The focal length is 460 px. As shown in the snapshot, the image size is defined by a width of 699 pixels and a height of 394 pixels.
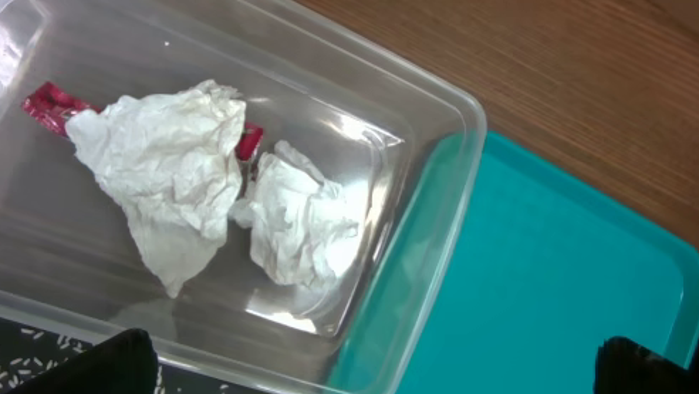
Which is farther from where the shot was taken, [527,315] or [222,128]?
[527,315]

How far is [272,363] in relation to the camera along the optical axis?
0.331 metres

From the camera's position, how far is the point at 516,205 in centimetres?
37.9

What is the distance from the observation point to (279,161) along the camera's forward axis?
286 millimetres

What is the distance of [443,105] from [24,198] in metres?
0.268

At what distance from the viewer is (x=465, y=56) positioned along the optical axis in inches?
14.80

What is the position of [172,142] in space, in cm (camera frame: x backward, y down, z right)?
(-28.4, -3.3, -10.6)

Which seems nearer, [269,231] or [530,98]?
[269,231]

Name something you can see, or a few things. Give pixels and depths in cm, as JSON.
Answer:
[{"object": "red wrapper", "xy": [50, 103], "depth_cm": 26.8}]

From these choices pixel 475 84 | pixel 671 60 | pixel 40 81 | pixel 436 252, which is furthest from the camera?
pixel 671 60

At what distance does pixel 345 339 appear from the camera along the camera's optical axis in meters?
0.341

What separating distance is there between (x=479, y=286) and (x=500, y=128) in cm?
13.3

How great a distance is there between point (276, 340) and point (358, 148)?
0.495 ft

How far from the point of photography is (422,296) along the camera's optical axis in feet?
0.819

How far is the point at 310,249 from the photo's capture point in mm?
305

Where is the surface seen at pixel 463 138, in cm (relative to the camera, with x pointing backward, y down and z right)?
(-26.4, -3.4, 6.7)

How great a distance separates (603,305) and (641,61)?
0.230 m

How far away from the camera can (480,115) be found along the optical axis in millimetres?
257
